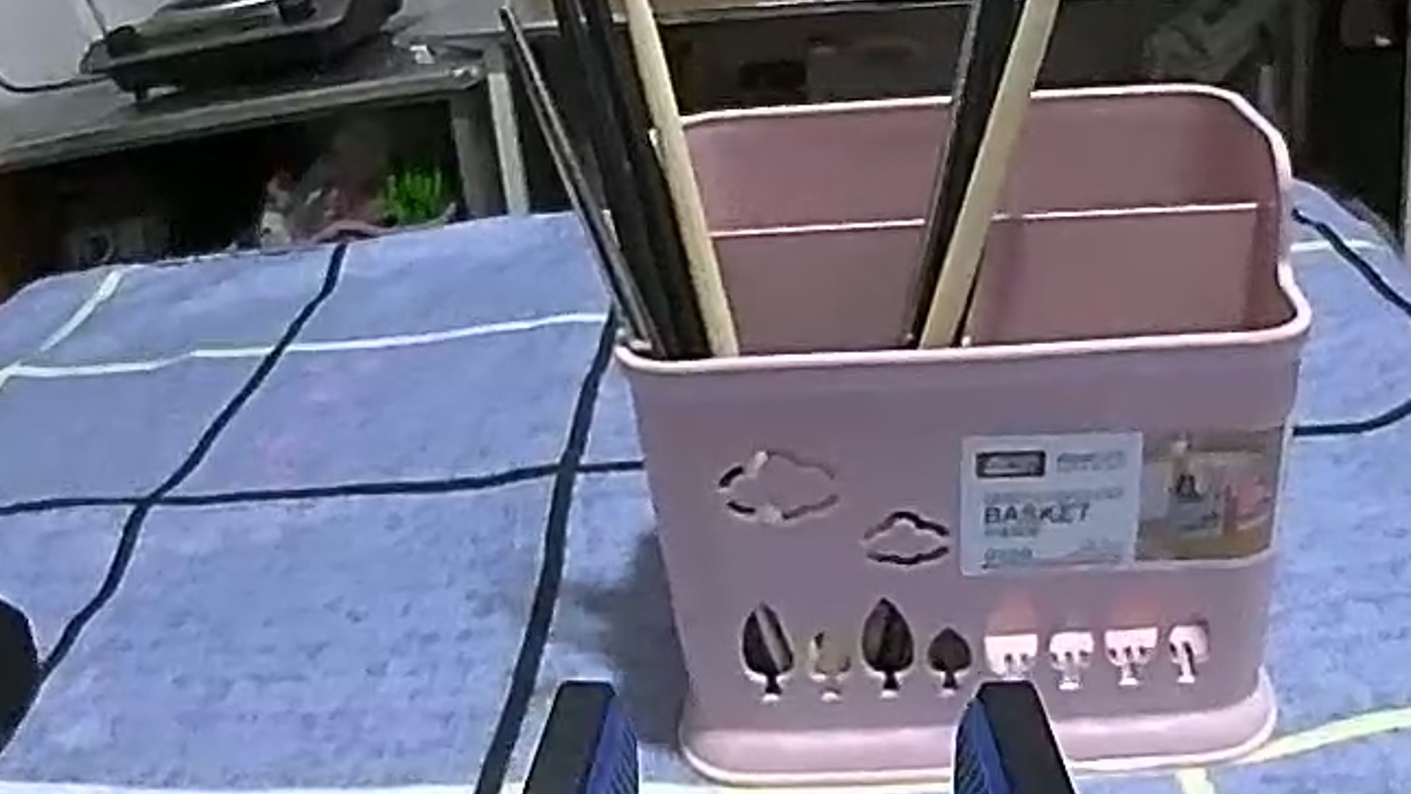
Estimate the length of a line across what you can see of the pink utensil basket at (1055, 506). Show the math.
Physical size ≈ 13.5 cm
Edges: (644, 454), (1289, 417)
Size in pixels = √((1289 - 644)² + (454 - 417)²) = 646 px
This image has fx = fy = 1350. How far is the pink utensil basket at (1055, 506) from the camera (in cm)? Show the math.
Distance = focal length × physical size / size in pixels = 1350 × 13.5 / 646 = 28.2 cm
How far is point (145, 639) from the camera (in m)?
0.387
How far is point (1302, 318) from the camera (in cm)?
26.6
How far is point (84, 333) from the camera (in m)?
0.644
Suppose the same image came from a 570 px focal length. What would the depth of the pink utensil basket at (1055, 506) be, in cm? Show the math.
Distance = focal length × physical size / size in pixels = 570 × 13.5 / 646 = 11.9 cm
